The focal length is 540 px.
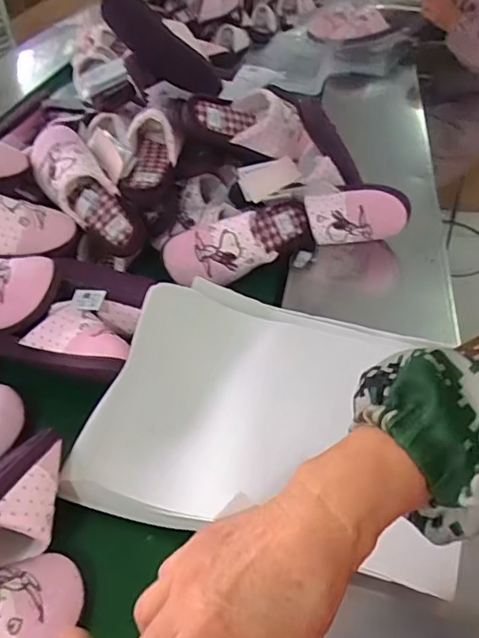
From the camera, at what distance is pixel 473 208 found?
2038 millimetres

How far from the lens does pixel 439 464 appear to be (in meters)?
0.276

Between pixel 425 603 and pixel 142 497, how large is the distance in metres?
0.281

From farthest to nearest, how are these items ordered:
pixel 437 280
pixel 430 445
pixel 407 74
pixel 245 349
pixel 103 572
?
1. pixel 407 74
2. pixel 437 280
3. pixel 245 349
4. pixel 103 572
5. pixel 430 445

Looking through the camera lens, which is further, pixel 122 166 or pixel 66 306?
pixel 122 166

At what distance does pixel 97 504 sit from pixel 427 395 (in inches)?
16.12

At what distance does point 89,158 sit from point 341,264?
1.401 ft

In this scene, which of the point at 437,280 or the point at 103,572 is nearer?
the point at 103,572

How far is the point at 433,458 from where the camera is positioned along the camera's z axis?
27.7cm

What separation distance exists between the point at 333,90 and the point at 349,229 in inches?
30.60

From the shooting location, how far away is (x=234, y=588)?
0.254 meters

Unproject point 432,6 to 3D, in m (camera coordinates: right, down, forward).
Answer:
(0.484, -0.783, 1.331)

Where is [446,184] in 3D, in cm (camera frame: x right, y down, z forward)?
(69.6, -45.3, 180.7)

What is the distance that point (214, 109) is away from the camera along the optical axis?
83.3cm

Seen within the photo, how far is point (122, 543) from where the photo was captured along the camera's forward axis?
1.849ft

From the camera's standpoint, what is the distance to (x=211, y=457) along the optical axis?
599mm

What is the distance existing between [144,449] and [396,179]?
152.8 cm

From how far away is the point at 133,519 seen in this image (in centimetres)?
56.8

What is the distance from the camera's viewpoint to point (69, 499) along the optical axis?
0.579 m

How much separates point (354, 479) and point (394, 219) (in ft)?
2.003

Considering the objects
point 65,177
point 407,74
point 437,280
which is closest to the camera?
point 65,177

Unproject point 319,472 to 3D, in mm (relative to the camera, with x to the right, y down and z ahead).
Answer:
(42, 81, 289)

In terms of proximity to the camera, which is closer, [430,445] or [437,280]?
[430,445]
